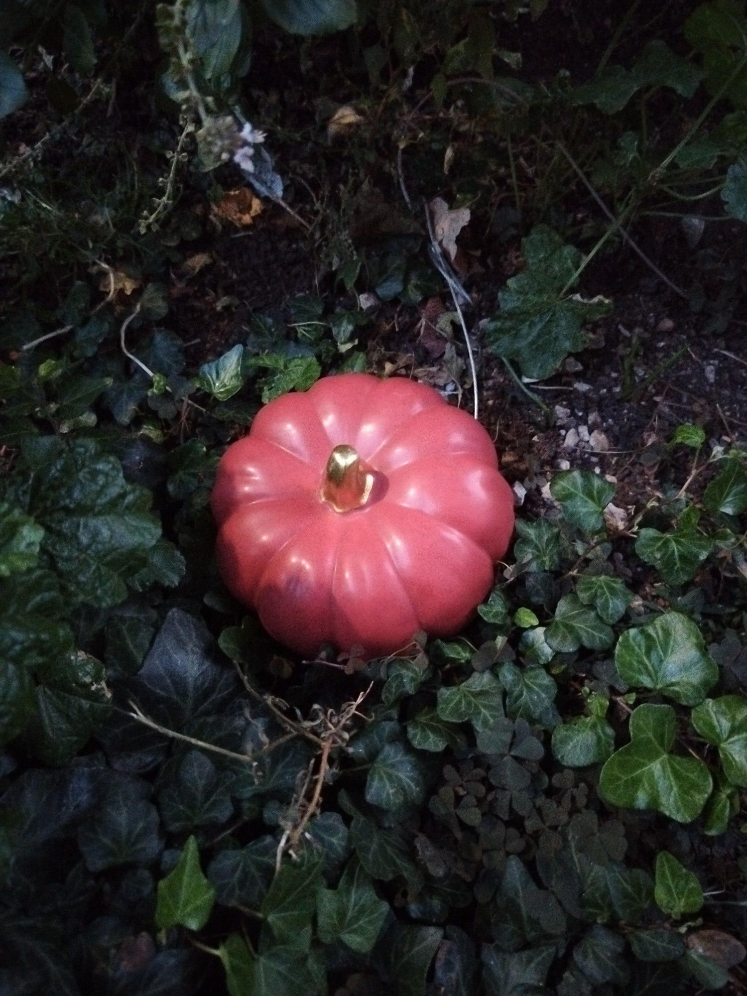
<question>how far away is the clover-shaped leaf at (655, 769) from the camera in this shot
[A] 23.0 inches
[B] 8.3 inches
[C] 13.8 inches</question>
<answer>A</answer>
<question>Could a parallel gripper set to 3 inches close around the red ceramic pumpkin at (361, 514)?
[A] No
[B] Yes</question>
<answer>A</answer>
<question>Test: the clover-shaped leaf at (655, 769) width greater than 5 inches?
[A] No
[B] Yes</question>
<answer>A</answer>
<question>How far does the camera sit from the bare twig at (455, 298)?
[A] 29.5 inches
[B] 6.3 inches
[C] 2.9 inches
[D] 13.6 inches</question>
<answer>A</answer>
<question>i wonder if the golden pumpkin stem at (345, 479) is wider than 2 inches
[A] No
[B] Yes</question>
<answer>A</answer>
